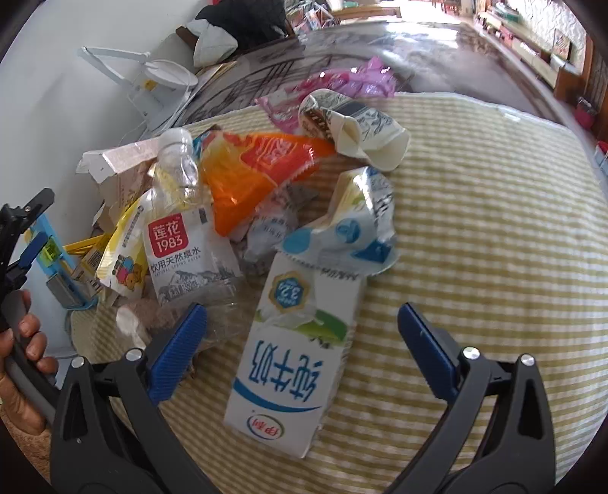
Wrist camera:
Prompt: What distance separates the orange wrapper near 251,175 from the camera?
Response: Around 5.2 in.

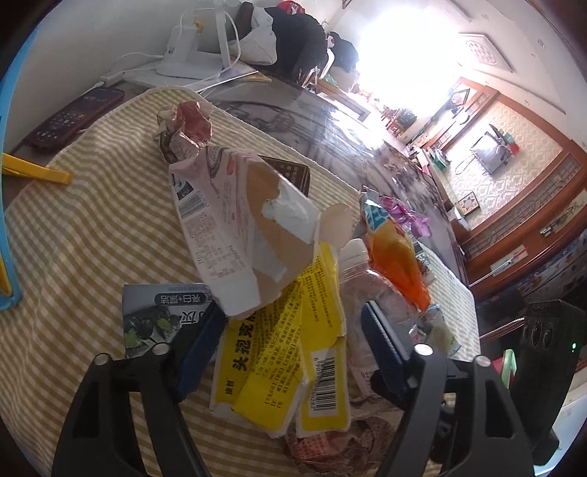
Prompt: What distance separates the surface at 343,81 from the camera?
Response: Around 96.5 in.

